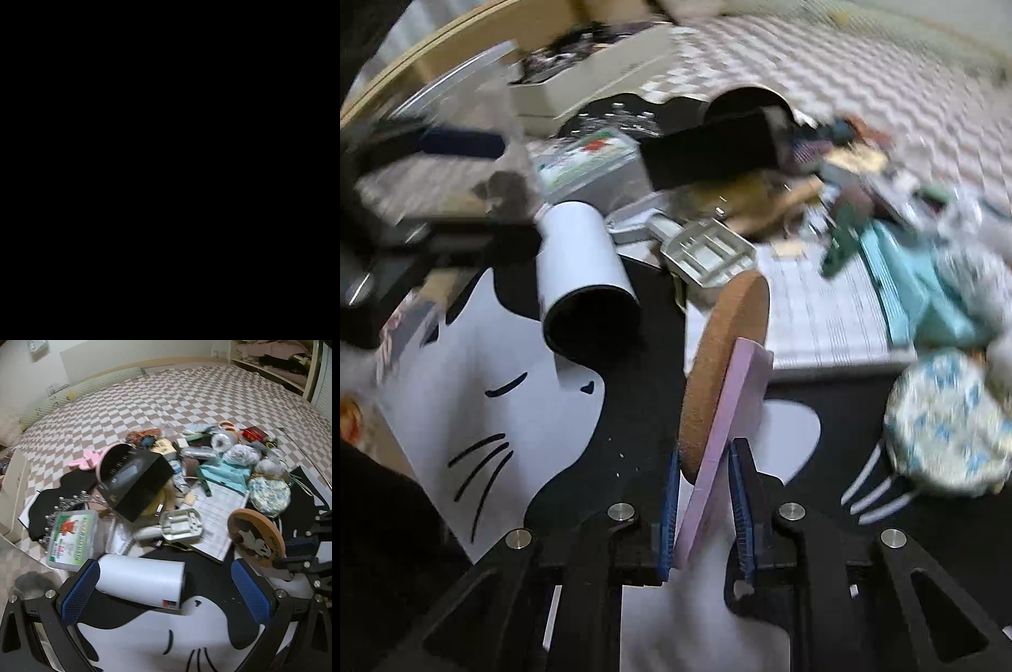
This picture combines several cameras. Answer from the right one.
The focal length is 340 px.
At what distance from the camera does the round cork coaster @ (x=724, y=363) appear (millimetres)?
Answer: 115 millimetres.
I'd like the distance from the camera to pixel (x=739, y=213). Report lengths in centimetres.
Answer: 24.3 centimetres.
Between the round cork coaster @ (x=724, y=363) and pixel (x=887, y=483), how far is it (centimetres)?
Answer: 13.5 centimetres.
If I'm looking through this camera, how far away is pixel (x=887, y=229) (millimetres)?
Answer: 199 millimetres.
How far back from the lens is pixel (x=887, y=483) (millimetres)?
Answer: 153 millimetres.
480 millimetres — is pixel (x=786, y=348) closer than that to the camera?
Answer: Yes.
